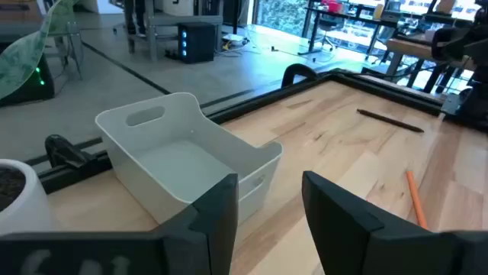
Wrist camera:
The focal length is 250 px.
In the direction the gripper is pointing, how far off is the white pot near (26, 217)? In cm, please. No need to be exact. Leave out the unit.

6

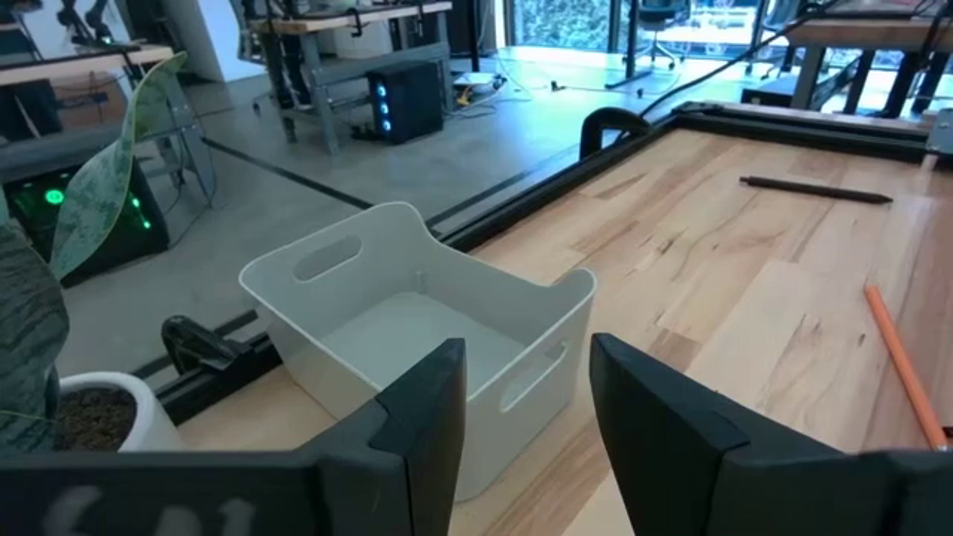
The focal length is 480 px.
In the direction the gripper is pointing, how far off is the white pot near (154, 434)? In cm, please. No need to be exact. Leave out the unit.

8

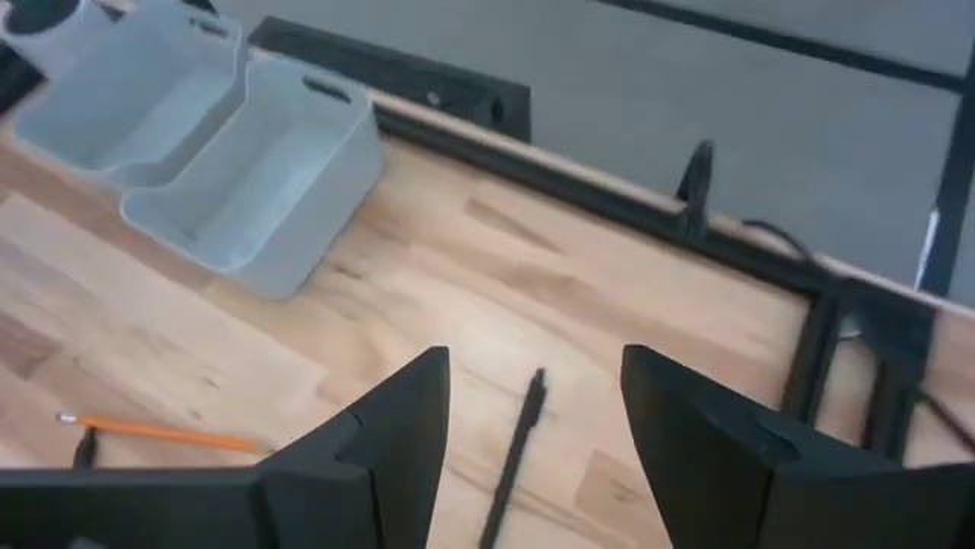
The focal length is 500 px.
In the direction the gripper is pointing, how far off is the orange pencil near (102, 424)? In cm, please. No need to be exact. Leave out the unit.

23

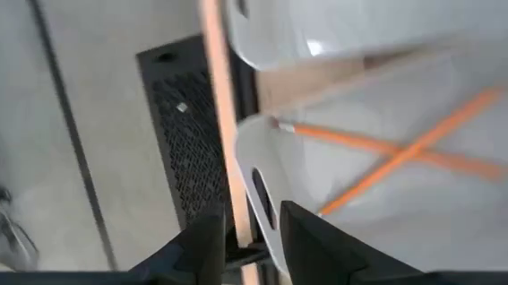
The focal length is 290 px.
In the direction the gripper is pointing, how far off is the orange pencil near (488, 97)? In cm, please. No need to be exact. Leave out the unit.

12

